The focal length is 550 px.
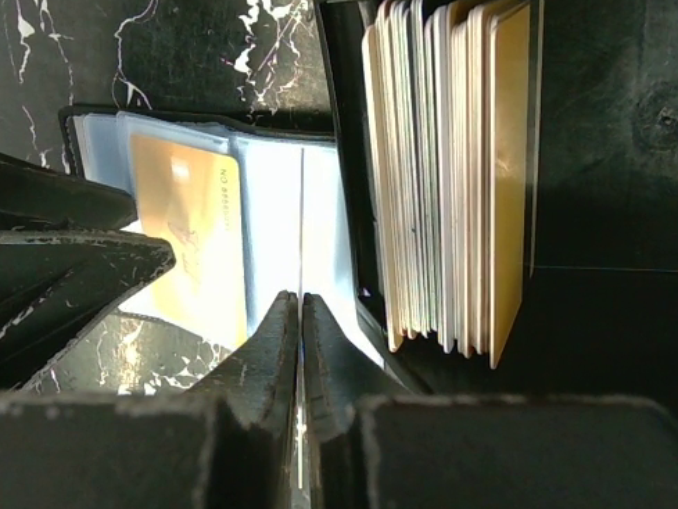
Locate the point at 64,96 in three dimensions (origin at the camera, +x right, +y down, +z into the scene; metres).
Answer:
(-0.115, -0.066, 0.218)

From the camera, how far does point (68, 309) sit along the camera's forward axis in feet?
0.584

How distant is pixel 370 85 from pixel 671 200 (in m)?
0.105

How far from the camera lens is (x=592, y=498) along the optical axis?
0.105 ft

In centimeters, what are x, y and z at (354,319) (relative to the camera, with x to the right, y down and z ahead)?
(0.6, 2.5, 20.8)

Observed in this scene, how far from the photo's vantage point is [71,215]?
0.206 m

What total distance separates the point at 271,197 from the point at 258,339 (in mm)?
96

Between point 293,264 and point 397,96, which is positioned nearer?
point 397,96

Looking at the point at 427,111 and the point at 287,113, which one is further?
the point at 287,113

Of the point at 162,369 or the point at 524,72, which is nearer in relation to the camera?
the point at 524,72

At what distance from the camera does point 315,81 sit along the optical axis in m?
0.183

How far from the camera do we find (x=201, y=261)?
221mm

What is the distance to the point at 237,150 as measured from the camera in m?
0.191

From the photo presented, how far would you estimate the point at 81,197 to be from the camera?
0.674ft

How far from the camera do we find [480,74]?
0.113 metres

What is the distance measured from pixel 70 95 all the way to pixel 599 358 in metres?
0.214

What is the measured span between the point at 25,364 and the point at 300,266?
0.099 m
